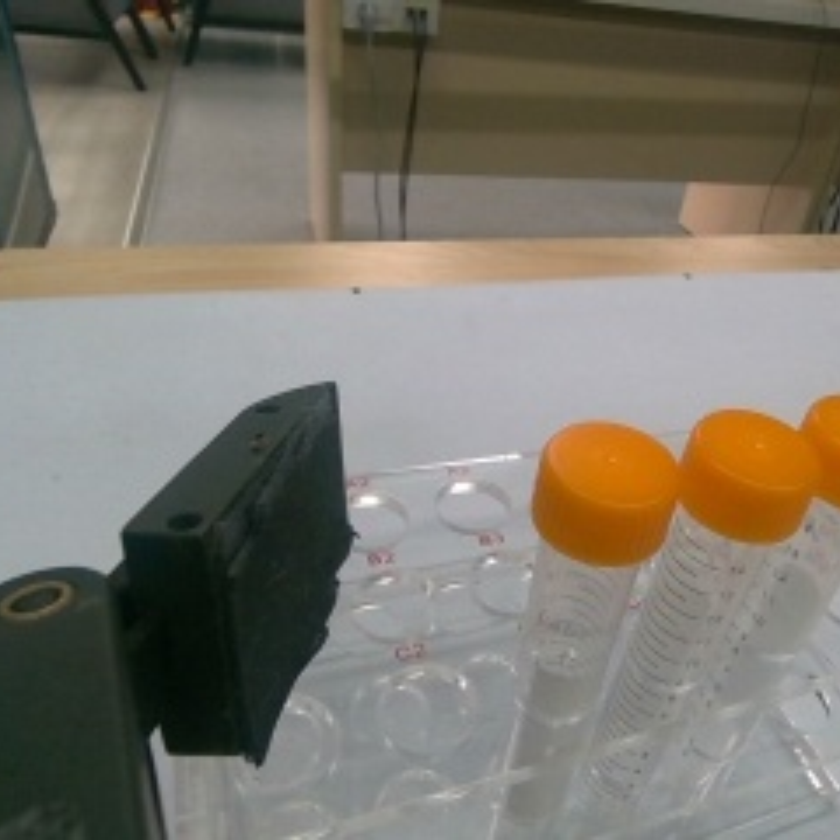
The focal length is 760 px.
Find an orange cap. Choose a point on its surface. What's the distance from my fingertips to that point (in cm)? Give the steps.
Where the fingertips would meet: pixel (592, 469), depth ≈ 11.4 cm
Orange cap: pixel (607, 470), depth ≈ 10.9 cm
Forward = object depth - fingertip depth = 10.9 - 11.4 = -0.5 cm
Right of the fingertips ≈ 0.2 cm
Down from the fingertips ≈ 0.0 cm
Distance = √(forward² + right² + down²) = √((-0.5)² + 0.2² + 0.0²) = 0.5 cm
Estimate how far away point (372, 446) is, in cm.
29.6
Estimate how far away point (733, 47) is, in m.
1.55
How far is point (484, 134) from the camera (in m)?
1.53
